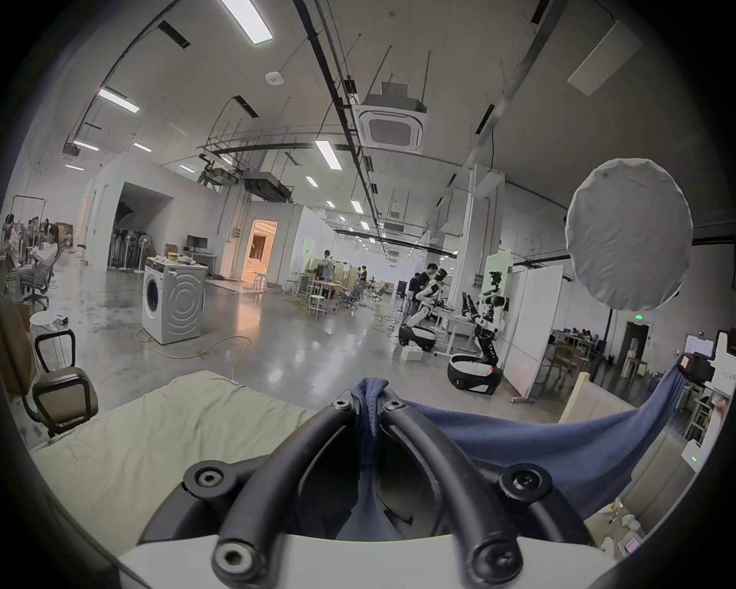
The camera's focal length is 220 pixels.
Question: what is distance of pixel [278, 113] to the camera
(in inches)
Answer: About 170.2 inches

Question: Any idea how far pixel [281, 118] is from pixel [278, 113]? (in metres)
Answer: About 0.215 metres

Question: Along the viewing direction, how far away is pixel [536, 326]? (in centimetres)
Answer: About 231.0 centimetres

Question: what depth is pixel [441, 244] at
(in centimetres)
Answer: About 712.7 centimetres

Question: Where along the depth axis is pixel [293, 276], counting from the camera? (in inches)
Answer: About 262.0 inches

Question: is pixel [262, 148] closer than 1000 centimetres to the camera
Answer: Yes

